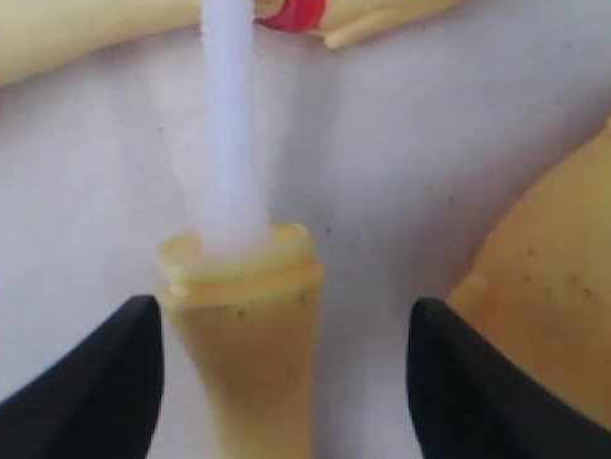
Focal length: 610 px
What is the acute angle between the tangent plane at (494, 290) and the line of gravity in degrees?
around 1 deg

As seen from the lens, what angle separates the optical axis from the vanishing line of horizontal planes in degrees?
around 69 deg

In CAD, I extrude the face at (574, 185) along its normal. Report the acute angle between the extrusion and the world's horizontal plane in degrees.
around 10 deg

